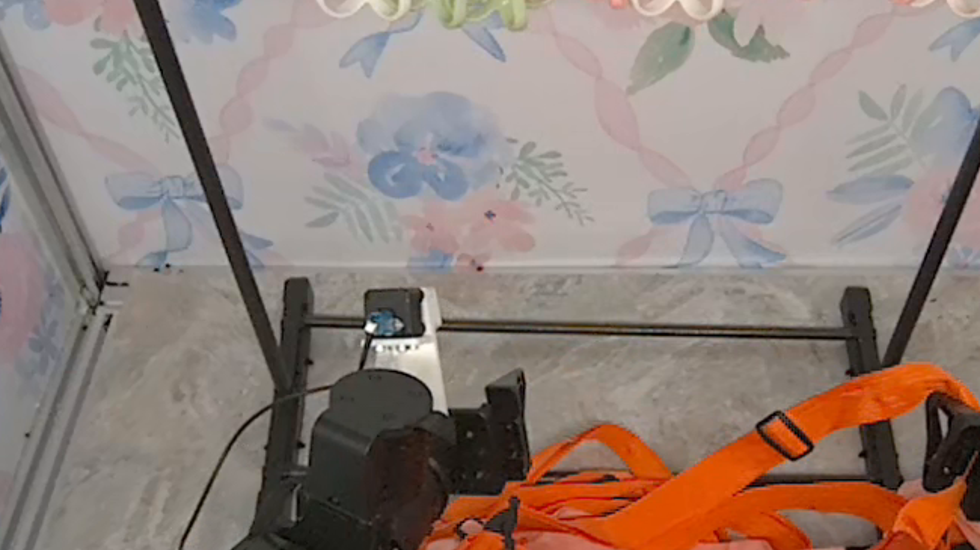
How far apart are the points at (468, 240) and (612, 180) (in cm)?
17.7
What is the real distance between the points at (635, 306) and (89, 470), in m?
0.573
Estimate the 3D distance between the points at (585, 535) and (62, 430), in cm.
56.7
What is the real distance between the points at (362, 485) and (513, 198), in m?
0.662
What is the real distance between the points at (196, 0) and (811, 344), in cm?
68.8
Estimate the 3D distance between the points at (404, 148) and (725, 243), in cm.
36.8
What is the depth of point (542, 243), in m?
1.248
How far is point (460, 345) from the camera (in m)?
1.183
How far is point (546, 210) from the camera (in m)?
1.209
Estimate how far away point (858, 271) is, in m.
1.240
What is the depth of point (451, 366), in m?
1.160
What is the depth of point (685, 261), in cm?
126.7
